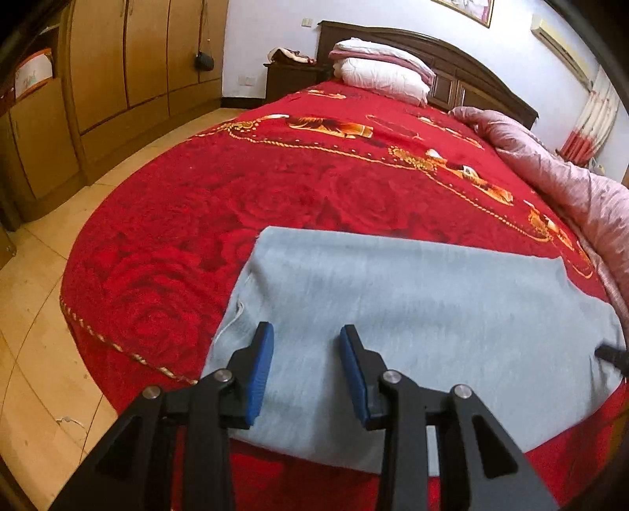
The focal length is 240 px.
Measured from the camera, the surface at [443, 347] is 4.6 inches away.
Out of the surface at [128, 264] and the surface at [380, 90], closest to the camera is the surface at [128, 264].
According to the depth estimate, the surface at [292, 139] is 11.5 inches from the camera.
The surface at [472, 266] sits 6.1 inches from the camera.
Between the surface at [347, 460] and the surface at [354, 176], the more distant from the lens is the surface at [354, 176].
